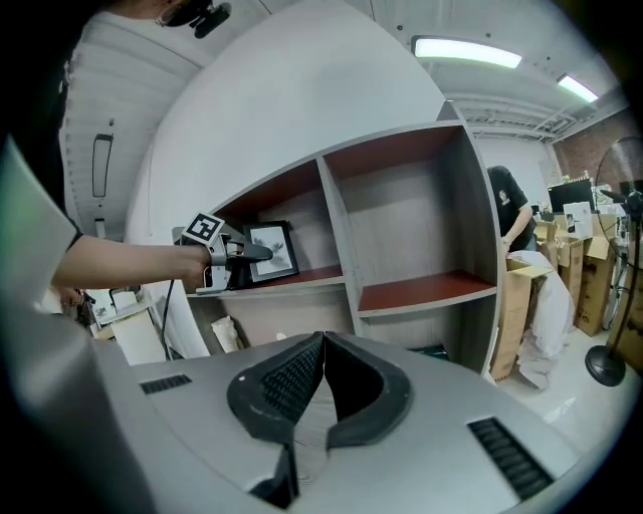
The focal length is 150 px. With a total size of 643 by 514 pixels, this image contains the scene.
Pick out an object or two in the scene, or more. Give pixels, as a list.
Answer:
- person [512,216]

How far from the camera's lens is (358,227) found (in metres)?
0.351

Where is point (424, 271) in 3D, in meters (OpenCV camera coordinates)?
(0.238, 0.035, 0.316)

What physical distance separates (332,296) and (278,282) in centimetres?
15.4

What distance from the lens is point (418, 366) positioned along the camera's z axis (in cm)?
5.5

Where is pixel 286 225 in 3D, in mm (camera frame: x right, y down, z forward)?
(-98, -85, 400)

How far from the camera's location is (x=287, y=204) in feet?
1.324

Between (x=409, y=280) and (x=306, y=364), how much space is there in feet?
1.056

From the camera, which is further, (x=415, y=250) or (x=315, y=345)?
(x=415, y=250)

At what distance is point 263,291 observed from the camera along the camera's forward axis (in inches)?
12.05

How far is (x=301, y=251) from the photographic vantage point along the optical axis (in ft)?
1.344

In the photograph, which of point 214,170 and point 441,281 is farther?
point 214,170

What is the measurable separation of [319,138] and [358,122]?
0.107m

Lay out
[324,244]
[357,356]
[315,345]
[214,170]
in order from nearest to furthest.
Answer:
[357,356] < [315,345] < [324,244] < [214,170]

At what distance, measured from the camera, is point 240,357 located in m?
0.063

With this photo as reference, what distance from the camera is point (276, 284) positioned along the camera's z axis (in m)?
0.305

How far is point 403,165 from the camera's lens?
28.9 centimetres

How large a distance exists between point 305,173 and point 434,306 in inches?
12.87
